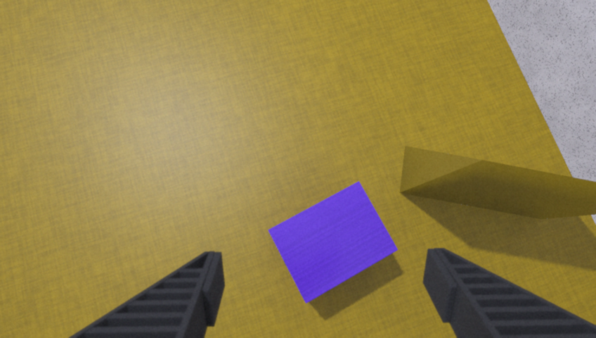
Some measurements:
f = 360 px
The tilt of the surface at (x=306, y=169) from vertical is 90 deg.
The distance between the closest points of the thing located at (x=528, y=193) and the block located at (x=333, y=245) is 46 mm.
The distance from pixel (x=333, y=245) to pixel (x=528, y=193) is 148 mm.
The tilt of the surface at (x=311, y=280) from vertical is 90 deg.
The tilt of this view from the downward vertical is 12 deg.
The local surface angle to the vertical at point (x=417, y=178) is 0 deg.
